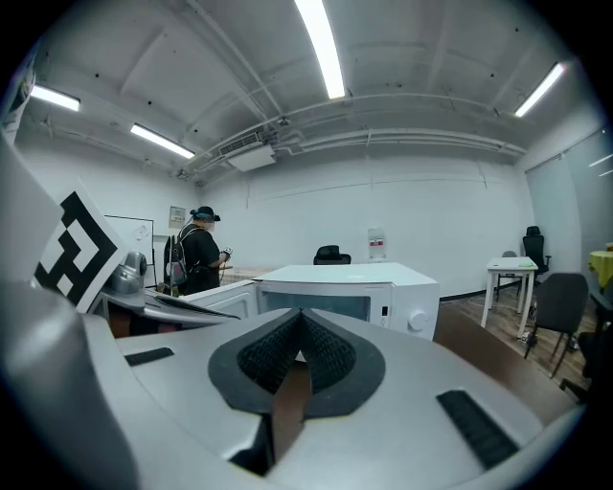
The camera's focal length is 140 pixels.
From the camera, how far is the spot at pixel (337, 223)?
2.5 metres.

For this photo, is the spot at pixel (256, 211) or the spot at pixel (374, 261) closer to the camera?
The spot at pixel (374, 261).

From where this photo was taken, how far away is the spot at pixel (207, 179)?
3.5 metres.

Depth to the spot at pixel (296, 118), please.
2.1 metres.

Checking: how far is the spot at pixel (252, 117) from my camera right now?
2.1 metres.

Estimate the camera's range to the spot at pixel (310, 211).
2.6 metres.

